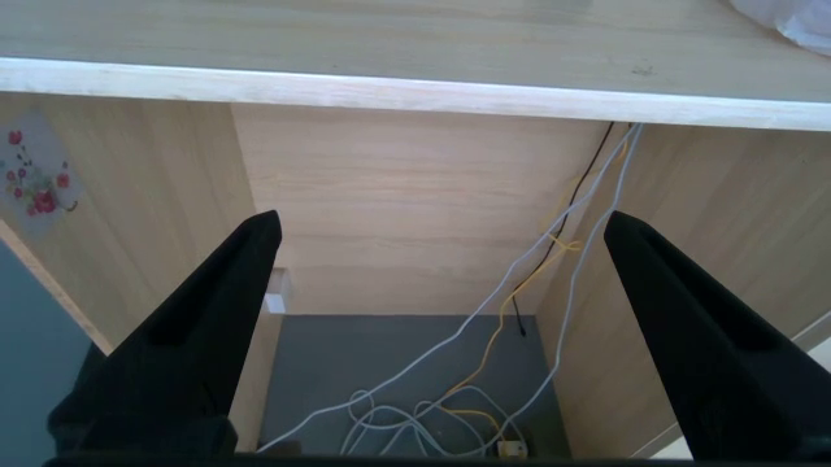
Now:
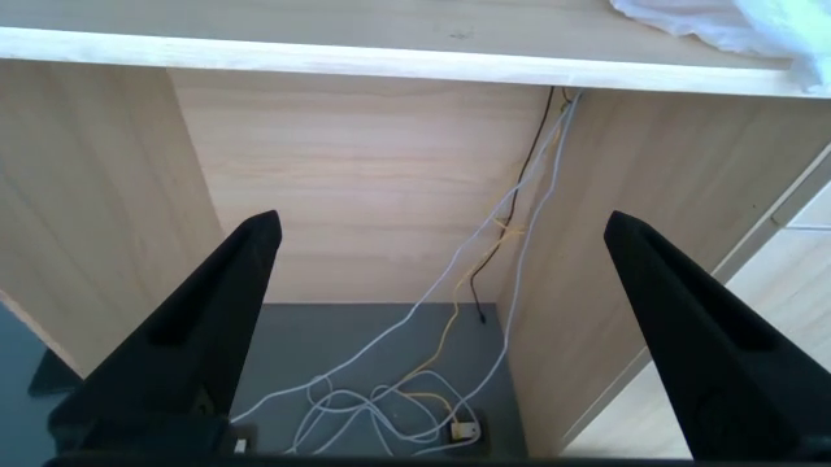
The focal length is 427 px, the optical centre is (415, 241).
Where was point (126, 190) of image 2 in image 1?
[193, 209]
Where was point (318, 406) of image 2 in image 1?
[361, 423]
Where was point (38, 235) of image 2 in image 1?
[125, 266]
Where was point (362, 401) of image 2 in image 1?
[406, 418]
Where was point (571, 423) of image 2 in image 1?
[636, 448]
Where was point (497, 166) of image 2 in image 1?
[554, 180]
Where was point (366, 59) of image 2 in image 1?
[559, 100]
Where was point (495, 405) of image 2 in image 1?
[540, 423]
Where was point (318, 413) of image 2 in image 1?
[361, 429]
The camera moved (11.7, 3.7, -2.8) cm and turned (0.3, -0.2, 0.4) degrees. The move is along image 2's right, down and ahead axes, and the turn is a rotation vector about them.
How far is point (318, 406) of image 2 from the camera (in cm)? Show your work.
Same point in image 1: (361, 423)
Lens distortion: small
Corrected for the turn = (361, 423) rotated by (-0.3, 0.2, -0.4) degrees = (364, 426)
Shift in x = 364 - 318 = 46 px
Pixels from centre = 364 - 415 = -51 px
Depth = (focal length * move right - pixels from centre * move ahead) / shift = (427 * 11.7 - (-51) * (-2.8)) / 46 = (4995.9 - 142.8) / 46 = 4853.1 / 46 = 105.5 cm
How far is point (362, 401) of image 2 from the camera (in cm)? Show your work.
Same point in image 1: (406, 418)
Lens distortion: small
Corrected for the turn = (406, 418) rotated by (-0.3, 0.2, -0.4) degrees = (409, 421)
Shift in x = 409 - 362 = 47 px
Pixels from centre = 409 - 415 = -6 px
Depth = (focal length * move right - pixels from centre * move ahead) / shift = (427 * 11.7 - (-6) * (-2.8)) / 47 = (4995.9 - 16.8) / 47 = 4979.1 / 47 = 105.9 cm
